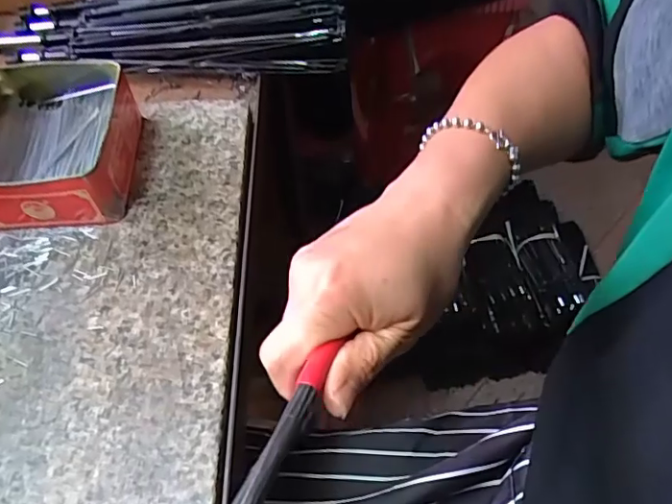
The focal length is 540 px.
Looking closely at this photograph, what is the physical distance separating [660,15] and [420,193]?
15.8cm

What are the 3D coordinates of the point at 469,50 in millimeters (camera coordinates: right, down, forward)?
(290, -431, 1188)

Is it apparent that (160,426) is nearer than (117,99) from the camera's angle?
Yes

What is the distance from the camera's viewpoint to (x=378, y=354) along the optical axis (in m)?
0.23

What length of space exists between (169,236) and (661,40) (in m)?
0.32

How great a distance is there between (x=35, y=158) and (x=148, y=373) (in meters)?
0.19

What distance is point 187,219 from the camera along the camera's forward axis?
1.300 ft

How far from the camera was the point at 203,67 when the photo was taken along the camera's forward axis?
1.631 ft

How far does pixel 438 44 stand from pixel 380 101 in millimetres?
185

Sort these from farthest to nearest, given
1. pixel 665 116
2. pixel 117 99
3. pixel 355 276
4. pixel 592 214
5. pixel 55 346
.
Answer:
pixel 592 214
pixel 117 99
pixel 55 346
pixel 665 116
pixel 355 276

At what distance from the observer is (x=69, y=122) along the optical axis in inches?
16.62

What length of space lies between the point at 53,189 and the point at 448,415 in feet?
1.15

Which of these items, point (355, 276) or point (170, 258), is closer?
point (355, 276)

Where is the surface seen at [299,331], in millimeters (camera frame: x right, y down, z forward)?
(-15, 33, 225)

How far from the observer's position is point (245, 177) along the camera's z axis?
42.2 cm

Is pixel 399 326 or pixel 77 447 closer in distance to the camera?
pixel 399 326

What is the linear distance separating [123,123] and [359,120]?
3.046 ft

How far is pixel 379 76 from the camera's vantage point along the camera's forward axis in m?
1.16

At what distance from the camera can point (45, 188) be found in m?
0.36

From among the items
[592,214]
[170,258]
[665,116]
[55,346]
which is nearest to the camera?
[665,116]

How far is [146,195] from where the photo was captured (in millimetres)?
412

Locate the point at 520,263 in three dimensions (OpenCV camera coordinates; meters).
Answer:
(0.369, 0.024, 1.065)

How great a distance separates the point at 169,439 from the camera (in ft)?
1.00
